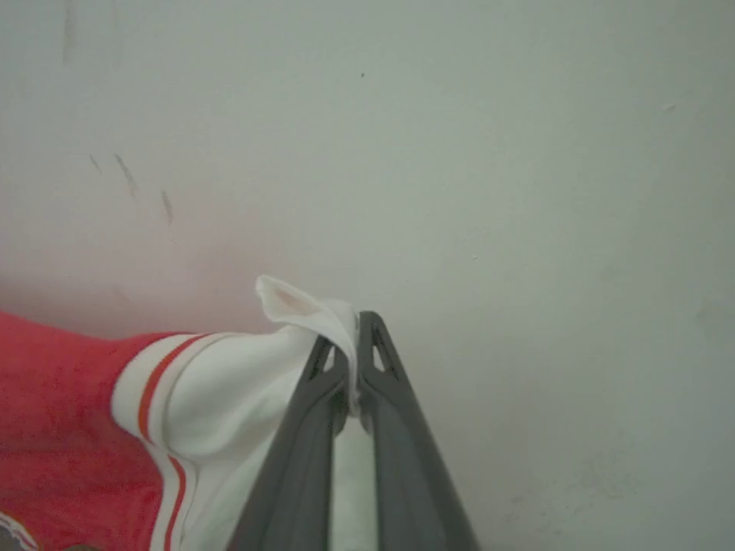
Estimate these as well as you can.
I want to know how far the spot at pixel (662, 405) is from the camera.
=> Roughly 0.202 meters.
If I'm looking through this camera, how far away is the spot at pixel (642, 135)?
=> That's 0.131 meters.
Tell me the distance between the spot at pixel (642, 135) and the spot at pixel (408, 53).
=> About 0.086 meters apart.
